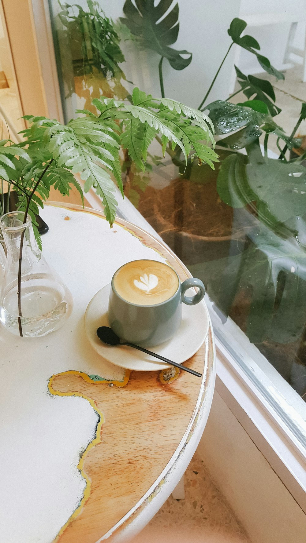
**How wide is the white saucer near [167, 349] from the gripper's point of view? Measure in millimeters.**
147

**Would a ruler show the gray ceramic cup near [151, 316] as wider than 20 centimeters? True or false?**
false

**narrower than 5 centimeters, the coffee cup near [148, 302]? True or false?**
false

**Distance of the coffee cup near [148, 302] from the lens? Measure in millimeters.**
622

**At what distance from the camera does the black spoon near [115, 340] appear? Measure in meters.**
0.658

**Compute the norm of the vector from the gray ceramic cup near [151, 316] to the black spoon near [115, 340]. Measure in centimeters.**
6.7

